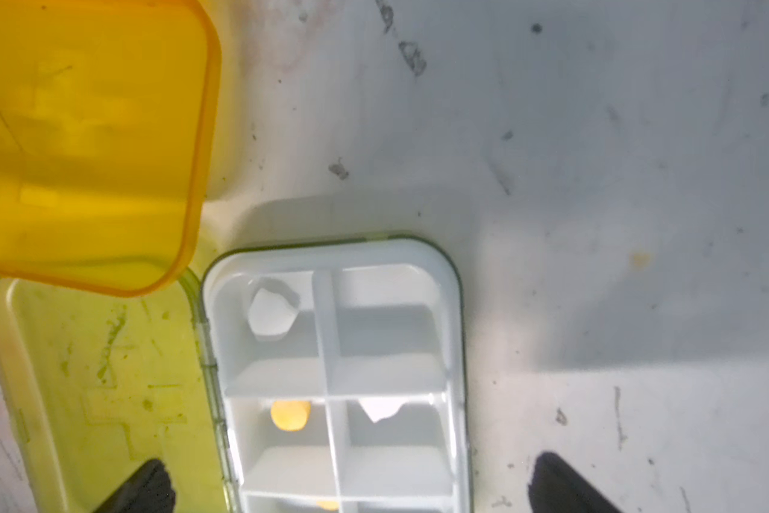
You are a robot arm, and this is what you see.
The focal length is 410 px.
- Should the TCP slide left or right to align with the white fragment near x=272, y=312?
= left
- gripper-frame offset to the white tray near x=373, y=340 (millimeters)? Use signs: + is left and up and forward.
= [-9, 9, 34]
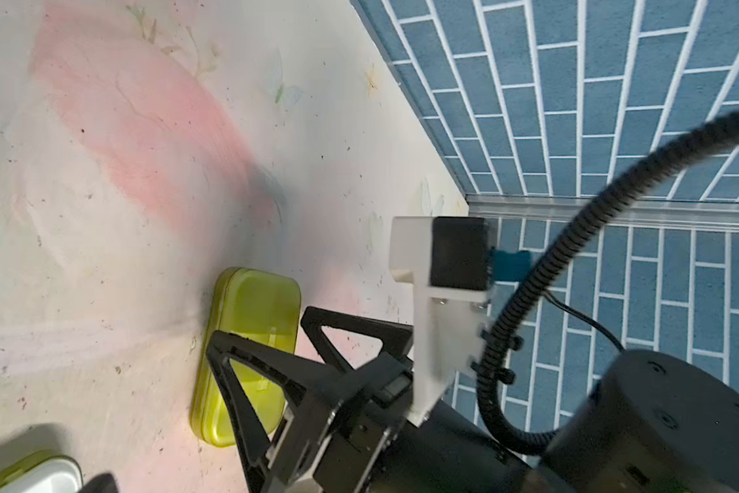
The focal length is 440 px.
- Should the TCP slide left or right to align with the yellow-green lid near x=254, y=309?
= left
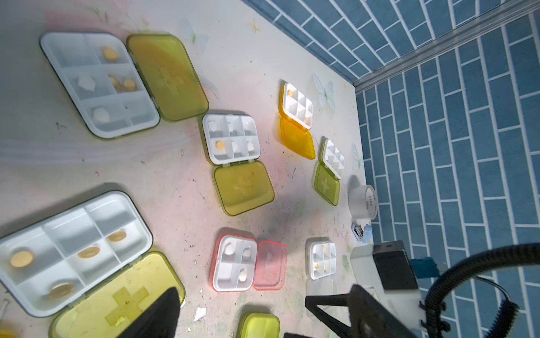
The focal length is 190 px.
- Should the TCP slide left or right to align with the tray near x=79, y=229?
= left
